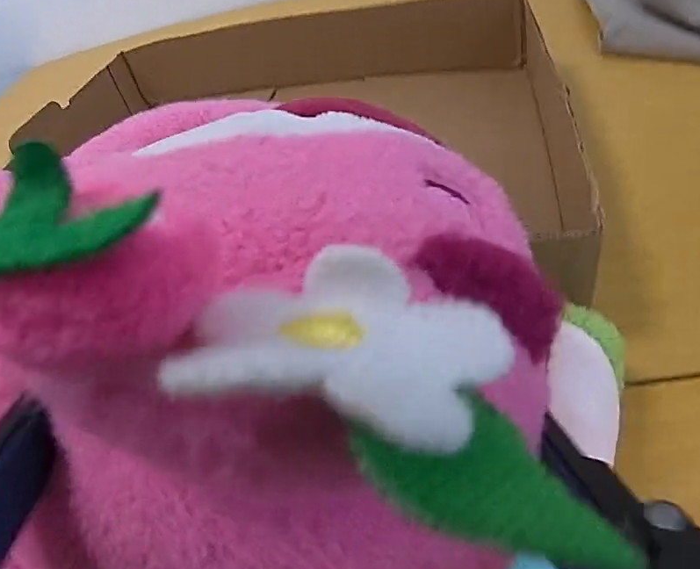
| the spot at (671,356) vs the spot at (236,515) farther | The spot at (671,356) |
| the spot at (259,374) vs the spot at (54,65) farther | The spot at (54,65) |
| camera depth of the spot at (599,490) | 8 centimetres |
